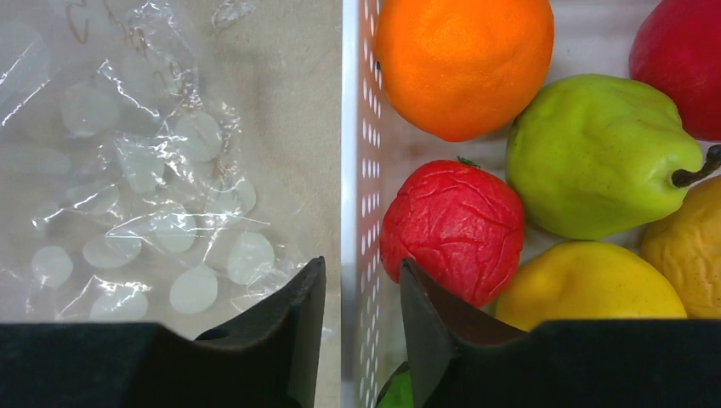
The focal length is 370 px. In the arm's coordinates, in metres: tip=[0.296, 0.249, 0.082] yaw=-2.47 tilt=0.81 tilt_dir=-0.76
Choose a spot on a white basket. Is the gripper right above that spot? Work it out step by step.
White basket: at (386, 148)
Where the gripper would land: (362, 274)
Offset right in the image ≈ 0.004 m
Offset up in the image ≈ 0.058 m
Image right, in the arm's axes = (cos(yaw), sin(yaw)) = (cos(-2.47), sin(-2.47)) = (-0.783, -0.622)
Image up, in the arm's axes = (-sin(yaw), cos(yaw)) = (0.622, -0.783)
Move = offset right · image right + offset up · image up = 0.004 · (-0.783, -0.622) + 0.058 · (0.622, -0.783) = (0.033, -0.048) m
Goal = tip + move = (0.296, 0.249) + (0.033, -0.048) = (0.329, 0.201) m
Distance to move = √(0.033² + (-0.048)²) = 0.058 m
Lined up (within 0.02 m)? 0.058 ≥ 0.02, so no
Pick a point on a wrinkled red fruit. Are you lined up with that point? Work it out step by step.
Wrinkled red fruit: at (451, 227)
Where the gripper would land: (362, 274)
Offset right in the image ≈ 0.036 m
Offset up in the image ≈ 0.019 m
Image right, in the arm's axes = (cos(yaw), sin(yaw)) = (cos(-2.47), sin(-2.47)) = (-0.783, -0.622)
Image up, in the arm's axes = (-sin(yaw), cos(yaw)) = (0.622, -0.783)
Move = offset right · image right + offset up · image up = 0.036 · (-0.783, -0.622) + 0.019 · (0.622, -0.783) = (-0.016, -0.037) m
Goal = tip + move = (0.296, 0.249) + (-0.016, -0.037) = (0.280, 0.212) m
Distance to move = √((-0.016)² + (-0.037)²) = 0.040 m
Lined up (within 0.02 m)? 0.040 ≥ 0.02, so no
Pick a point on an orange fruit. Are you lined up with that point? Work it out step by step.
Orange fruit: at (464, 50)
Where the gripper would land: (362, 274)
Offset right in the image ≈ 0.038 m
Offset up in the image ≈ 0.082 m
Image right, in the arm's axes = (cos(yaw), sin(yaw)) = (cos(-2.47), sin(-2.47)) = (-0.783, -0.622)
Image up, in the arm's axes = (-sin(yaw), cos(yaw)) = (0.622, -0.783)
Move = offset right · image right + offset up · image up = 0.038 · (-0.783, -0.622) + 0.082 · (0.622, -0.783) = (0.021, -0.088) m
Goal = tip + move = (0.296, 0.249) + (0.021, -0.088) = (0.317, 0.161) m
Distance to move = √(0.021² + (-0.088)²) = 0.090 m
Lined up (within 0.02 m)? 0.090 ≥ 0.02, so no
